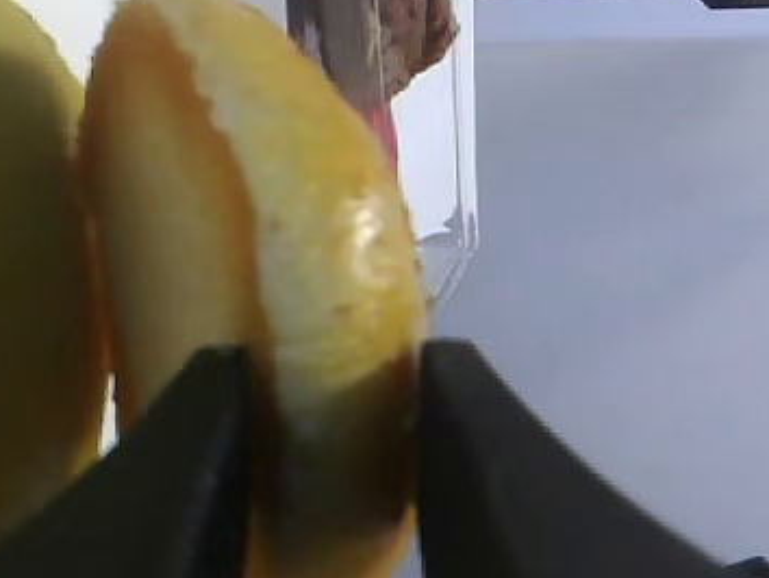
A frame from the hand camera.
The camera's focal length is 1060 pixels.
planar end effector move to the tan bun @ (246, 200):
0.009 meters to the left and 0.030 meters up
